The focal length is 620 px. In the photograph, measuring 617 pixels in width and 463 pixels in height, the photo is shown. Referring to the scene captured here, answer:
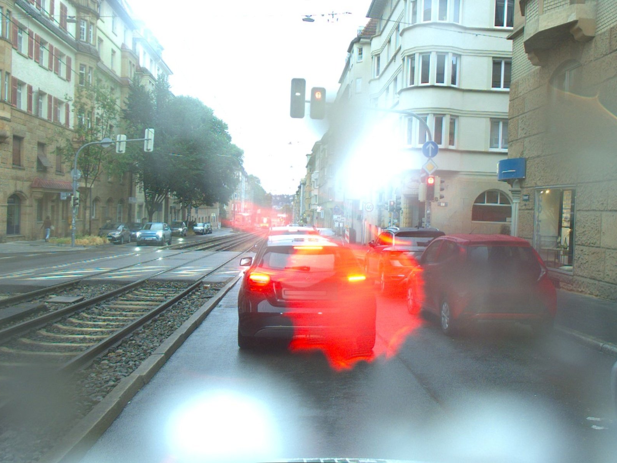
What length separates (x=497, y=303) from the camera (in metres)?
9.06

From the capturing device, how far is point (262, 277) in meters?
7.62

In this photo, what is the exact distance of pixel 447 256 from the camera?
996 cm

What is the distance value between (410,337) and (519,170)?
10797 millimetres

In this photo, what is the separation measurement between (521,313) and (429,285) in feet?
6.04

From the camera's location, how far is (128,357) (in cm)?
748

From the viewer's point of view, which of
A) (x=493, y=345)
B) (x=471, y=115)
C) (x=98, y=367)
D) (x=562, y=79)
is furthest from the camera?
(x=471, y=115)

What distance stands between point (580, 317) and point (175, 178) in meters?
47.8

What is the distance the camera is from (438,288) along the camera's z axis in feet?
31.7

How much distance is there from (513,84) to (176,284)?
461 inches

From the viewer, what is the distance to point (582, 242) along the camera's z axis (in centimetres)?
1464

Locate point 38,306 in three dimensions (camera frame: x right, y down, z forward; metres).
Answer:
(-4.73, 1.24, 10.89)

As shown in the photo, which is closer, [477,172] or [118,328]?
[118,328]

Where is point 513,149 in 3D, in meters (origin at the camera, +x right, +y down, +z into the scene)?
(6.32, -2.41, 19.20)

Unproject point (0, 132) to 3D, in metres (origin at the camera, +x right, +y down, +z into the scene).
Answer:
(-16.86, -5.16, 34.01)

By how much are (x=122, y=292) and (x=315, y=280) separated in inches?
316

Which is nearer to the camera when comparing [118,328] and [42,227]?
[118,328]

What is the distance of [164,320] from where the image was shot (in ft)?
34.3

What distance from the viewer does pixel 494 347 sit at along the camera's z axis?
28.5 ft

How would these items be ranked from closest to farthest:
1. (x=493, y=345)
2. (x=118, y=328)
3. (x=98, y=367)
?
(x=98, y=367), (x=493, y=345), (x=118, y=328)

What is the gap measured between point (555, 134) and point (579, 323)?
303 inches

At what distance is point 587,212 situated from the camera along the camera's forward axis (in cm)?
1438

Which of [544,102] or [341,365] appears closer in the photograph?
[341,365]
